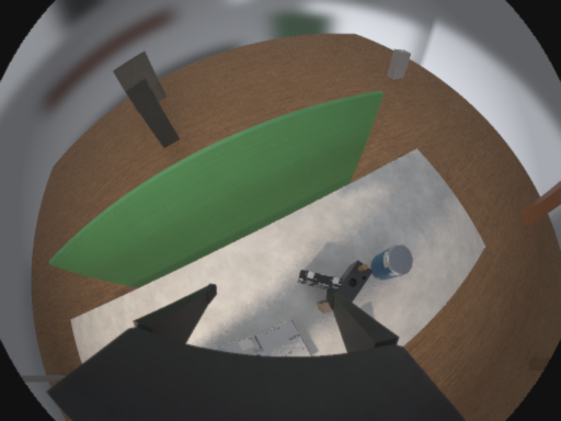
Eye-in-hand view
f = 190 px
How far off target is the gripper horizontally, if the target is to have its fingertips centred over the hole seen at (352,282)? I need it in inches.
6.1
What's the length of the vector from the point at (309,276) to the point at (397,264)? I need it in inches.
8.0
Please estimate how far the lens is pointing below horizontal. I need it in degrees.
65
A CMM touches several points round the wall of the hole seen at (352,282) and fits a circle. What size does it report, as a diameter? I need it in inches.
0.8
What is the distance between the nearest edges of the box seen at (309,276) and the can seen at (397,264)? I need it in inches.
4.5
